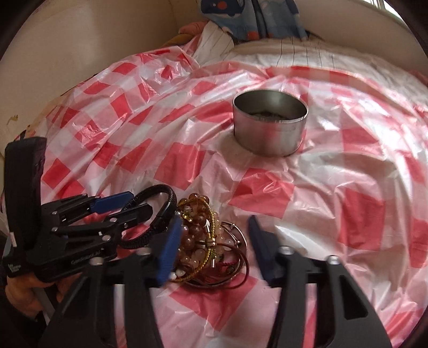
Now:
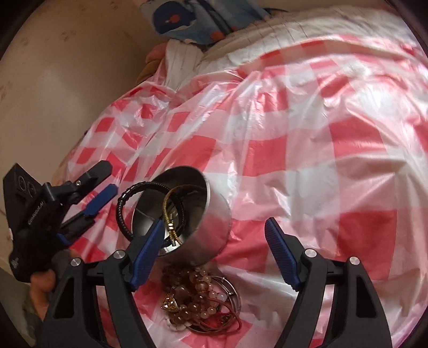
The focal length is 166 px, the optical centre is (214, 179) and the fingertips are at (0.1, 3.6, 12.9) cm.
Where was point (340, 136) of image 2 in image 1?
[349, 140]
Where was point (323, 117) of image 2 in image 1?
[336, 125]
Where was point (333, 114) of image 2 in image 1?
[344, 125]
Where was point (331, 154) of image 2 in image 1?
[340, 148]
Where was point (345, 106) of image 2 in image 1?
[355, 121]
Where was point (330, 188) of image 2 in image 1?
[337, 171]
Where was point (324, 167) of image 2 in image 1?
[334, 156]
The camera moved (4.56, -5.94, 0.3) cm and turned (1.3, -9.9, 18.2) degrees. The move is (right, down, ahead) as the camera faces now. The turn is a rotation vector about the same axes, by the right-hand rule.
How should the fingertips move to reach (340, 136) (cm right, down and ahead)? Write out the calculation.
Same point in image 1: (349, 140)
Lens distortion: too large to triangulate
Depth ≈ 12.9 cm
Right of the camera ≈ 12.8 cm
Down from the camera ≈ -4.4 cm
From the fingertips = (right, down, depth) - fingertips = (12.8, -4.4, 12.9) - (0.1, 3.6, 12.9) = (12.7, -8.0, 0.0) cm
Between the fingers? no
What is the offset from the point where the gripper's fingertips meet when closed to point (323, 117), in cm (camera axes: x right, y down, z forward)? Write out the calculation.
Same point in image 1: (336, 125)
Lens distortion: too large to triangulate
Depth ≈ 15.4 cm
Right of the camera ≈ 12.8 cm
Down from the camera ≈ -7.3 cm
From the fingertips = (right, down, depth) - fingertips = (12.8, -7.3, 15.4) - (0.1, 3.6, 12.9) = (12.7, -10.9, 2.5) cm
Between the fingers? no
